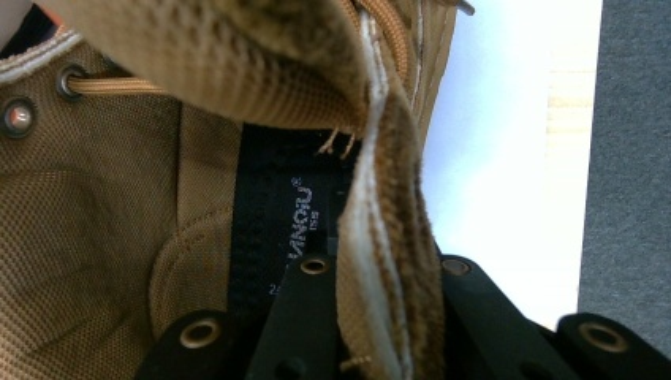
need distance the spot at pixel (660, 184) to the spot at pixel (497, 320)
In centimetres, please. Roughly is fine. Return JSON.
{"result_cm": 98}
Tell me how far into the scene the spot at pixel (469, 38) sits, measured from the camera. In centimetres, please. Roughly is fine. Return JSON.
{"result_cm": 22}
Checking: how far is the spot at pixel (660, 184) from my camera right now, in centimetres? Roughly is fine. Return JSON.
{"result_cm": 75}
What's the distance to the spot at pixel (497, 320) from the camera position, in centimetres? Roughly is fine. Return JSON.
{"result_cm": 6}
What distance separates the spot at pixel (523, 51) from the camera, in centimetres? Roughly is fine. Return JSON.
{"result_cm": 22}
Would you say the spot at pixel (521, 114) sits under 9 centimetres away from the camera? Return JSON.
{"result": false}
